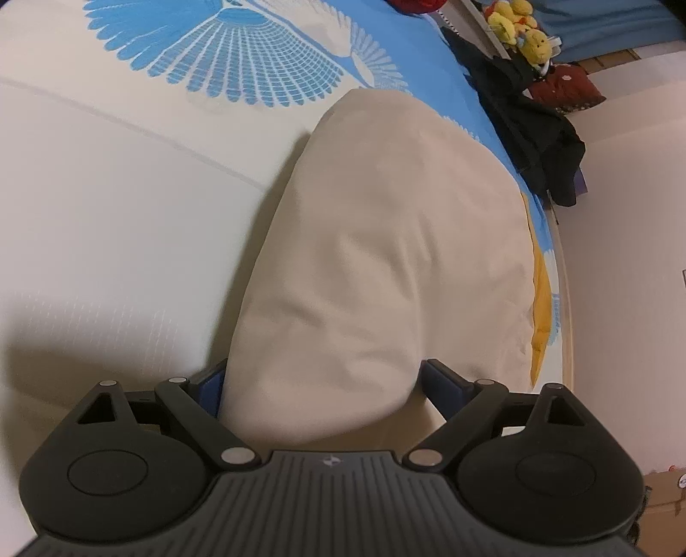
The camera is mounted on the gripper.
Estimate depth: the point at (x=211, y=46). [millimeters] 176
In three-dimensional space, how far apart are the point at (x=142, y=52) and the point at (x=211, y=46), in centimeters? 5.7
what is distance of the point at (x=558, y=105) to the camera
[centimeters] 105.5
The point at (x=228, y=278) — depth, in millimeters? 165
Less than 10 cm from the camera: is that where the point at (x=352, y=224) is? no
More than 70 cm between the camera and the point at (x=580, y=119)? yes
